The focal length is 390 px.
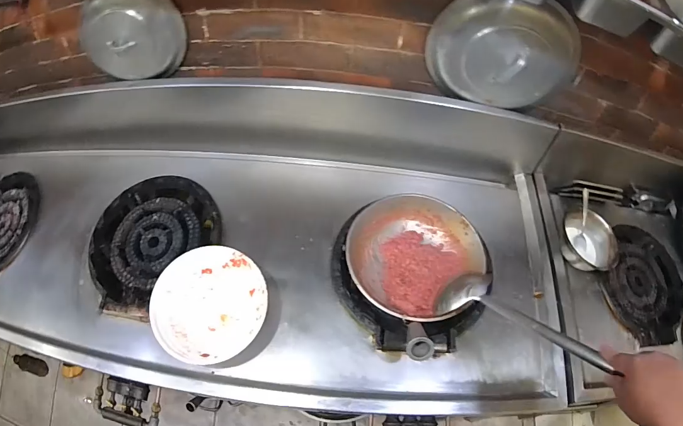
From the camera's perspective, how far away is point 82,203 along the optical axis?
81.9 cm

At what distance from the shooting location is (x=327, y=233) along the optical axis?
0.83 m

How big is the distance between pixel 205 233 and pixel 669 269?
123.4 centimetres

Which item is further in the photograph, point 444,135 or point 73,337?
point 444,135

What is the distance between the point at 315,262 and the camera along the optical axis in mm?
798

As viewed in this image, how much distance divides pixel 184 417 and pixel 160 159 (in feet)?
3.35

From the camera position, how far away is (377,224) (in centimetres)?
79.5

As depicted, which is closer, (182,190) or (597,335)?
(597,335)

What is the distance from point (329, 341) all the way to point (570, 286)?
1.831ft

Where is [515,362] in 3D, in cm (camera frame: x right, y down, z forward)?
(34.7, 29.8, 68.1)

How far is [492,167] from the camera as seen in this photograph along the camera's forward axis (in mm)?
961

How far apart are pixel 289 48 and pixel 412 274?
561 millimetres

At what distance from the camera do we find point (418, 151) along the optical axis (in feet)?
3.15

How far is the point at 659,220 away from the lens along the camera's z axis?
90.7 cm

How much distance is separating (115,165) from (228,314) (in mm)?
487

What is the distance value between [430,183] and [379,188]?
121mm

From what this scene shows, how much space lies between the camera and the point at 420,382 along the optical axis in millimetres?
664

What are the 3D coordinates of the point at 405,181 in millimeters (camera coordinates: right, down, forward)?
(147, -73, 891)

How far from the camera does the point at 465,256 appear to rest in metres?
0.77

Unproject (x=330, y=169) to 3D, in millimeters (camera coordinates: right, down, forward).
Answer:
(-26, -103, 918)
